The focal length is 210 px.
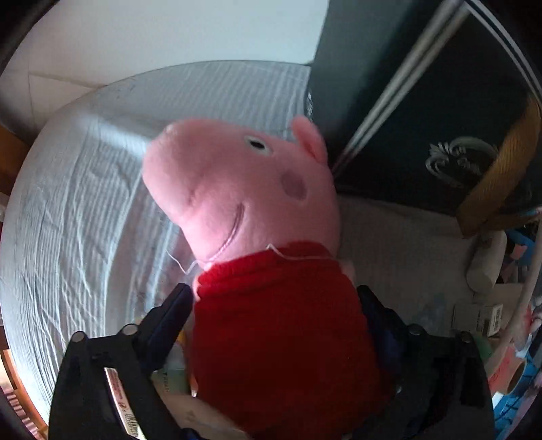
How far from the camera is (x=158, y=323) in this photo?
7.2 centimetres

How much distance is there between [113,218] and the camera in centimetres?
15.7

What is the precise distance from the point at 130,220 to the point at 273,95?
190 millimetres

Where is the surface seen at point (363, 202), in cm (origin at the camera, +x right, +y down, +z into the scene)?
(8.4, -2.5, 17.4)

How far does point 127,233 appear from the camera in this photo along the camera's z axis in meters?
0.156

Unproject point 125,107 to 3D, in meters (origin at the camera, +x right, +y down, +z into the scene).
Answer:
(-0.183, -0.154, 0.181)

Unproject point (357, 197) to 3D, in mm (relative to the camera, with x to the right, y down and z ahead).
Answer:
(79, -29, 174)

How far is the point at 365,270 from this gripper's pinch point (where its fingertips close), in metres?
0.088

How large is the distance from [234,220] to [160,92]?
0.227 m

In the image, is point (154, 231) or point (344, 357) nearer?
point (344, 357)

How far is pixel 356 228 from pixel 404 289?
0.078m

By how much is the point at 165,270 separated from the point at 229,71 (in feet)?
0.759

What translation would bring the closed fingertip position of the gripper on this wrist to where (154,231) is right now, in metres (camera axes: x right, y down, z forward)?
(-0.098, -0.033, 0.028)

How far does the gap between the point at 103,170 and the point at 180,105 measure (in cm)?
11.1

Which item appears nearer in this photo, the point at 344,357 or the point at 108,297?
the point at 344,357

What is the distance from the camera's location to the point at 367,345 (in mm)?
73

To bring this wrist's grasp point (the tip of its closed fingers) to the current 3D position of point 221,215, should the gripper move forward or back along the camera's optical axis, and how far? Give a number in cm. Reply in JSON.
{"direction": "back", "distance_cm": 4.6}

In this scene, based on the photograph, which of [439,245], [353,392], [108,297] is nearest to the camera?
[353,392]

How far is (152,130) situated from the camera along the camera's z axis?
6.92 inches

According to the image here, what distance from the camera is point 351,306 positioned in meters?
0.084

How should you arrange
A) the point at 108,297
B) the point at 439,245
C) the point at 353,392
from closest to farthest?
the point at 353,392
the point at 108,297
the point at 439,245

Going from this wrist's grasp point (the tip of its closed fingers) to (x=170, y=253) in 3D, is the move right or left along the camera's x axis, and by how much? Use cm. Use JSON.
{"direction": "left", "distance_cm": 8.1}

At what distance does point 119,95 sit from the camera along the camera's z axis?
0.181m

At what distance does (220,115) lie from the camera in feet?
0.597

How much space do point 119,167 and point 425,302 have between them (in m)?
0.344

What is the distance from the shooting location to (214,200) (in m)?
0.086

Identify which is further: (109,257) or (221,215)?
(109,257)
